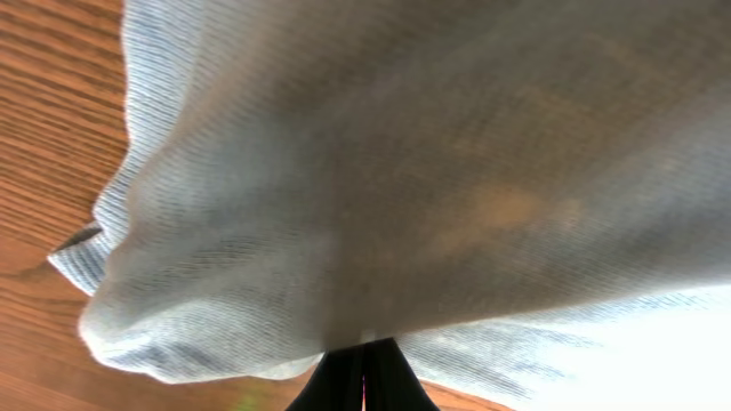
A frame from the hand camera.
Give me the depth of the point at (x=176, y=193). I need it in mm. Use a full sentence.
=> The distance between the camera and the point at (x=176, y=193) comes out to 77 mm.
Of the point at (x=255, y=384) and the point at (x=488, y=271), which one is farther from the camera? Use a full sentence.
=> Comparing the point at (x=488, y=271) with the point at (x=255, y=384), the object at greater depth is the point at (x=255, y=384).
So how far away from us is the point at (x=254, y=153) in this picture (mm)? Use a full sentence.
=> Along the camera's viewing axis, the point at (x=254, y=153) is 72 mm out.
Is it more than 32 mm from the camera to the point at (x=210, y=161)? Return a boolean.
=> true
